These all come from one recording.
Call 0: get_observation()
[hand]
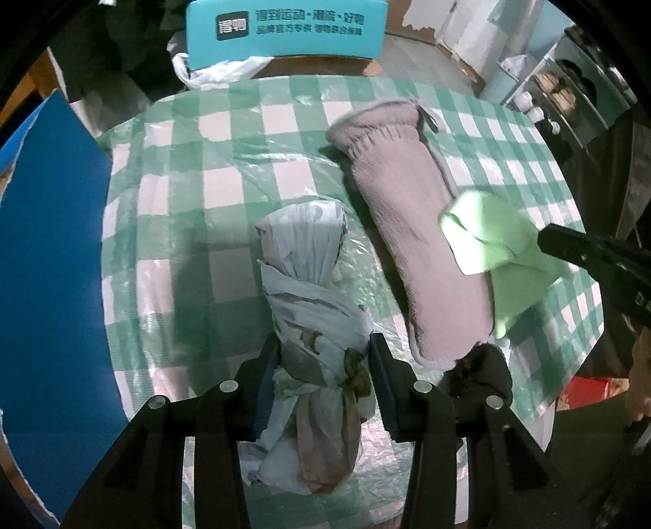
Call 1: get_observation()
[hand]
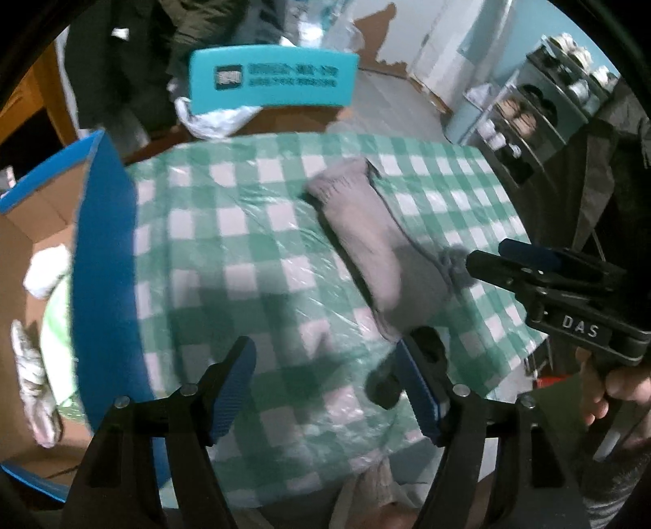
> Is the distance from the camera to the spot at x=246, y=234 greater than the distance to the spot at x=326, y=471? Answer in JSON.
{"result": true}
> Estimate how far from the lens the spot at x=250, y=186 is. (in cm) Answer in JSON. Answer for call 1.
{"result_cm": 27.1}
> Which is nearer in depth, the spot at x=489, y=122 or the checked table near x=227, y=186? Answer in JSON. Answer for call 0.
{"result": "checked table near x=227, y=186"}
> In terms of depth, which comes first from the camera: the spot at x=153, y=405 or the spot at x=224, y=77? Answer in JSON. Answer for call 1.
{"result": "spot at x=153, y=405"}
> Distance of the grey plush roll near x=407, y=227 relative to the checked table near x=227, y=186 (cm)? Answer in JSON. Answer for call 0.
{"result_cm": 13.2}
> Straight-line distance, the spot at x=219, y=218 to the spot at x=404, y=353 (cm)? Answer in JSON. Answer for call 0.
{"result_cm": 16.5}
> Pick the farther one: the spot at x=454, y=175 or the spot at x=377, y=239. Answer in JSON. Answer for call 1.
{"result": "spot at x=454, y=175"}
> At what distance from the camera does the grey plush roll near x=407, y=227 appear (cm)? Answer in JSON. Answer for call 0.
{"result_cm": 15.0}
